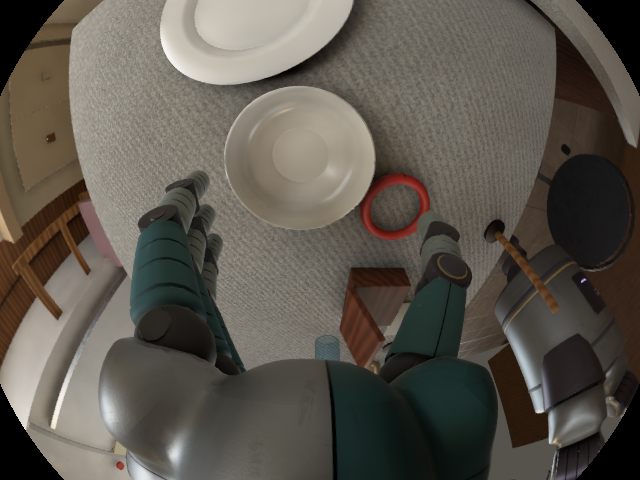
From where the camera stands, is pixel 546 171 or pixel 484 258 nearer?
pixel 484 258

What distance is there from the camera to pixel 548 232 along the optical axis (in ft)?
4.074

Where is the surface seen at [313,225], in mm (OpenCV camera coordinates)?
(-9, -19, 281)

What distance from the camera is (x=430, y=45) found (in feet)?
0.547

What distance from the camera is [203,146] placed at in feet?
0.839

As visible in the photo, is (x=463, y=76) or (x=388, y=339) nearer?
(x=463, y=76)

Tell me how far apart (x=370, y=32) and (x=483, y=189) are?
12.15 inches

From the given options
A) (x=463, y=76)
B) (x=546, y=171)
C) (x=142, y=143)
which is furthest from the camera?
(x=546, y=171)

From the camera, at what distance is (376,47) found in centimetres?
17.9

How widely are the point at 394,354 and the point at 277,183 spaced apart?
0.255 m

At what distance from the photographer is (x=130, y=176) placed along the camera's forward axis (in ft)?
0.883

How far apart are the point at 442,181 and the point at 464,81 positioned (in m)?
0.165

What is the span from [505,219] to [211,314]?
1.674 ft

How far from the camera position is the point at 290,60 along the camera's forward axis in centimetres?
18.0

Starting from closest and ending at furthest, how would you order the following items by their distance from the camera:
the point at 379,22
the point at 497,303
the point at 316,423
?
the point at 316,423
the point at 379,22
the point at 497,303

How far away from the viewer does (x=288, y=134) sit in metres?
0.247

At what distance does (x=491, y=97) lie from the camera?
0.195 meters

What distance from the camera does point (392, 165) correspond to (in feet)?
0.911

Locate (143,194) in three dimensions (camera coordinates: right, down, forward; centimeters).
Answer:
(-33.1, -8.5, 29.3)

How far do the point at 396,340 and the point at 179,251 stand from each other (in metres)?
0.112

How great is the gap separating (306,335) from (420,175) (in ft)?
1.613

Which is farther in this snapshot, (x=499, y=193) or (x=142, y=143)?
(x=499, y=193)

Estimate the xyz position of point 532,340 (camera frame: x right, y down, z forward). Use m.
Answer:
(0.561, 0.266, 0.307)
